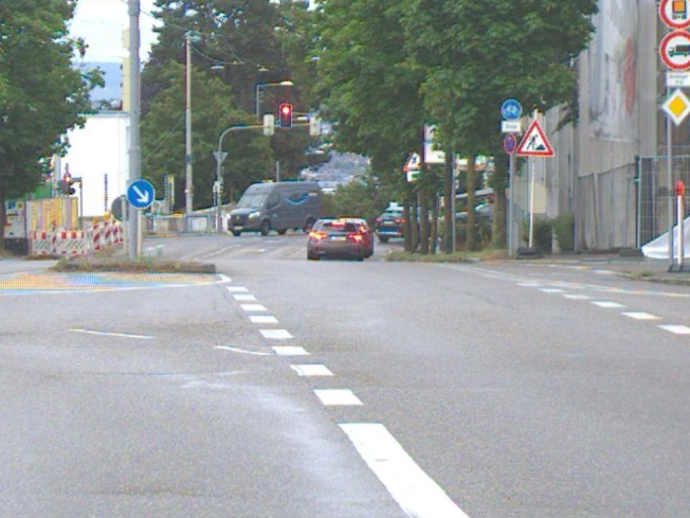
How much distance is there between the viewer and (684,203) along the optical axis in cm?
7587

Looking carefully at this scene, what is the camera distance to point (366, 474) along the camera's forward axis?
17.6 metres

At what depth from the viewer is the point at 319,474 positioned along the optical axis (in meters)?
17.4

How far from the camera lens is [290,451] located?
18.9 m

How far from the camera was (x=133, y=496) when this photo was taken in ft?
53.1
